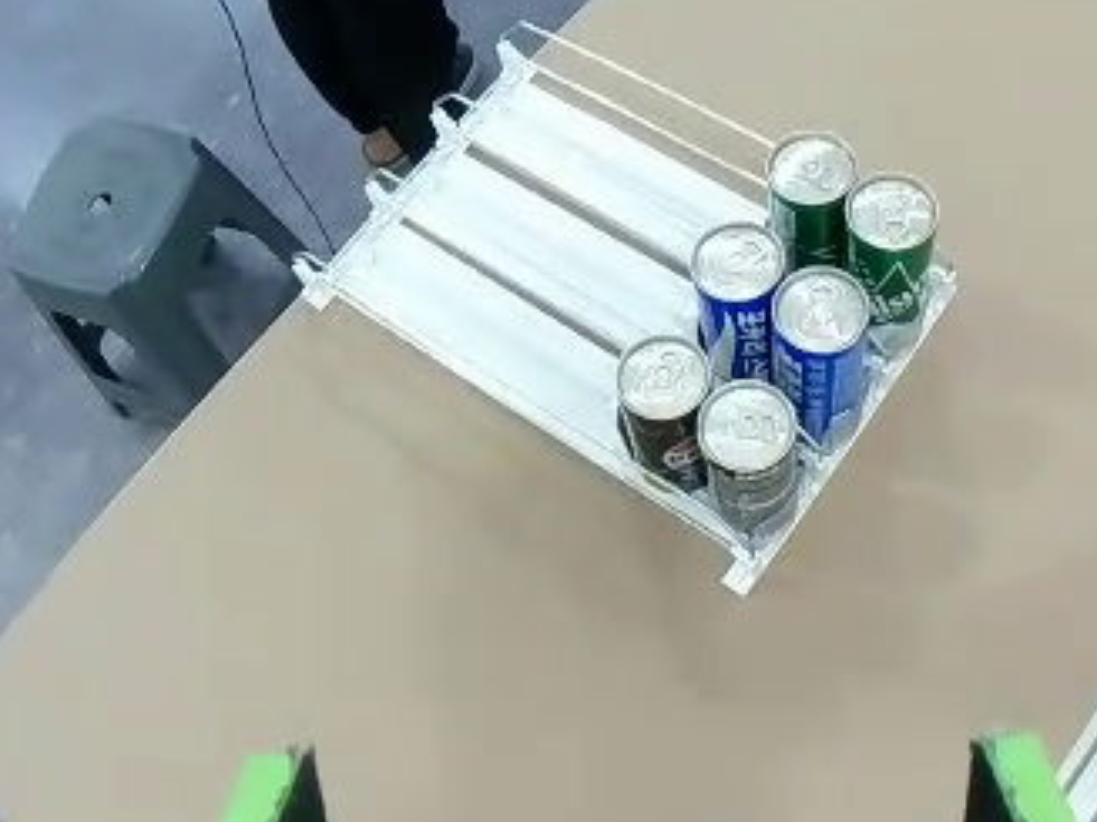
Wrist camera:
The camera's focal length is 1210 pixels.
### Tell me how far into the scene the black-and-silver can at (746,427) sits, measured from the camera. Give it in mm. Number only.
623

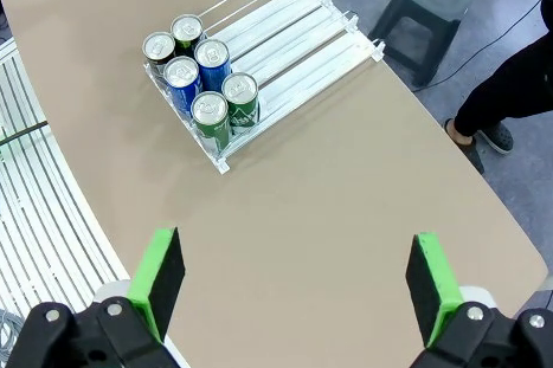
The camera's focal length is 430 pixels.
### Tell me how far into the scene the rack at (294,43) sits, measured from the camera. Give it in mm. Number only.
794

